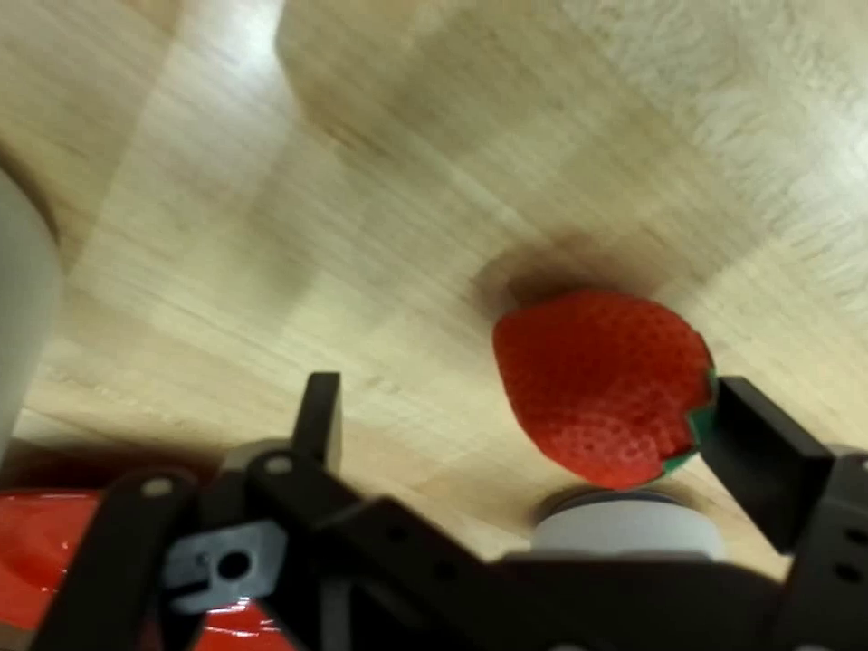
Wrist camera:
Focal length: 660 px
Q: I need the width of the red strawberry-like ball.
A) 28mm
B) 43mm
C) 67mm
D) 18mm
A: B
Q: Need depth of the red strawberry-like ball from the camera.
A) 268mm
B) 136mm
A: B
